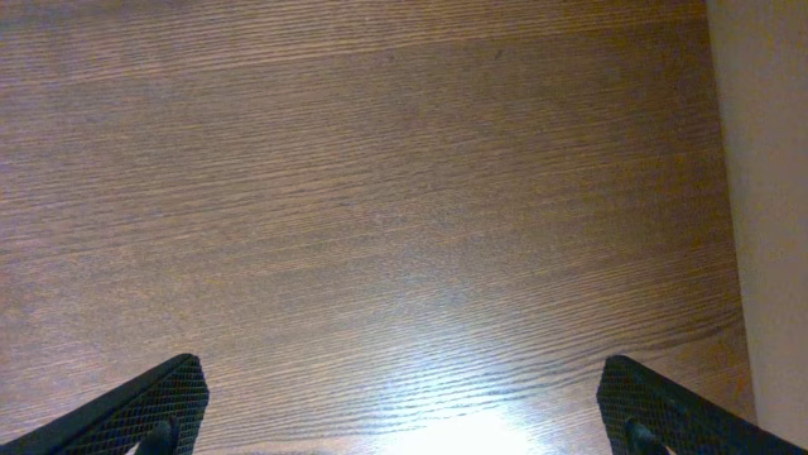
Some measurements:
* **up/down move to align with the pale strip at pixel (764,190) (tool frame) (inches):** 1.5 down
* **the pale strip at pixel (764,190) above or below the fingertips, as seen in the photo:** above
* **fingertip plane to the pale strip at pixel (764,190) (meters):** 0.236
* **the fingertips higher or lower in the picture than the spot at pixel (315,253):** lower
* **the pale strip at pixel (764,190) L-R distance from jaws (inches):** 11.4 to the right
